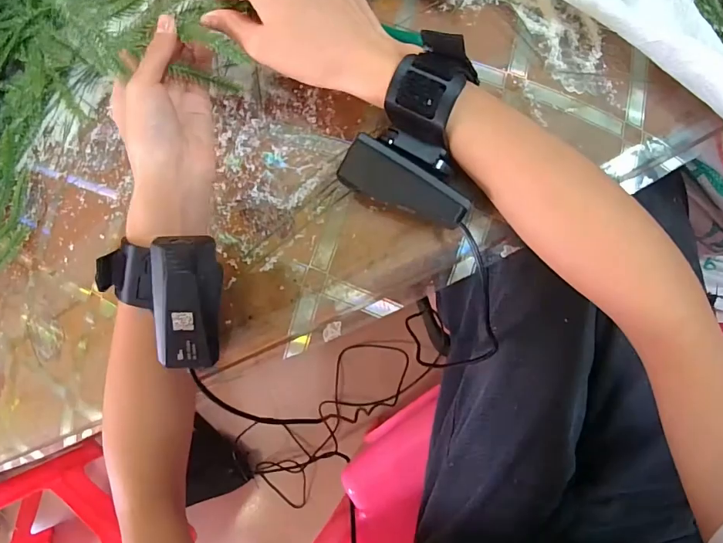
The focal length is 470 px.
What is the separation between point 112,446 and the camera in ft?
0.818

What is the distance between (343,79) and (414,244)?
0.346 ft

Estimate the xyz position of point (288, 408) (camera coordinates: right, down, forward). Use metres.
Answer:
(-0.126, 0.240, 0.801)

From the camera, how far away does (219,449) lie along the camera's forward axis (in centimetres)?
77.4

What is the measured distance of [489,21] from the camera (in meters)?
0.280

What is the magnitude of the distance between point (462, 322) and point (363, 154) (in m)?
0.224

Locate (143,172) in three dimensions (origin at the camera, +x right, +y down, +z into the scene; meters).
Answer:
(-0.120, -0.057, 0.240)

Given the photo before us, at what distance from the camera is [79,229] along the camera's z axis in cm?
32.9

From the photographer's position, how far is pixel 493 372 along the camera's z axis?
14.05 inches

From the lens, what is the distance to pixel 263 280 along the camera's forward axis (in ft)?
0.959

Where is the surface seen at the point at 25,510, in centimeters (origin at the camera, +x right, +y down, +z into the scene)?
(-76.3, 55.3, 78.5)

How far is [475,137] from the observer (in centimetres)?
22.8

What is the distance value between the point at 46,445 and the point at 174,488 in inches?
6.57

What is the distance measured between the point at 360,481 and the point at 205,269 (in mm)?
354

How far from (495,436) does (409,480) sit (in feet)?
0.574

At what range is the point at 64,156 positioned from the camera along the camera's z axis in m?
0.341

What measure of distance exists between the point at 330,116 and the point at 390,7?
0.097m

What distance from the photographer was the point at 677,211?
0.311 meters

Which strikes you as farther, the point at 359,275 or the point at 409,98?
the point at 359,275
